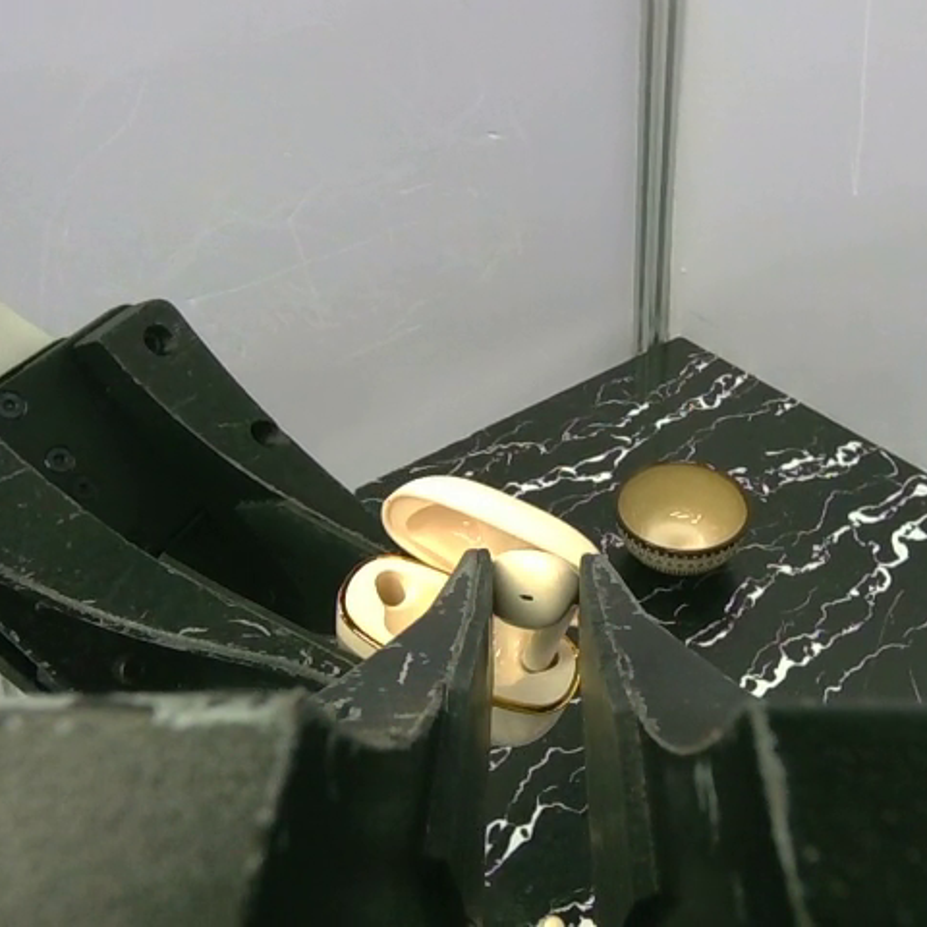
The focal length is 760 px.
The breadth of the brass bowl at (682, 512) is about 10.3 centimeters.
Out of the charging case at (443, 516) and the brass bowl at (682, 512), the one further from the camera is the brass bowl.
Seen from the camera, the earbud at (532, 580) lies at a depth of 14.3 centimeters.
